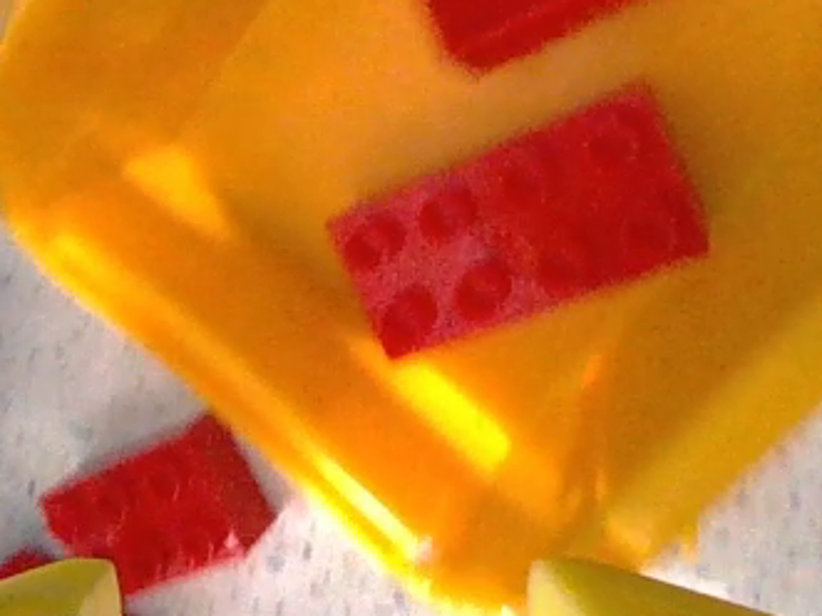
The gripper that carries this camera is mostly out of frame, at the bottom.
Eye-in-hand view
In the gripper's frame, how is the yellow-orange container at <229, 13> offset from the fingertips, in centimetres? left: 1.7; up: 2.8; forward: 12.7
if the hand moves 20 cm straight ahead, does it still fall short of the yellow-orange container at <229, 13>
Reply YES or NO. NO
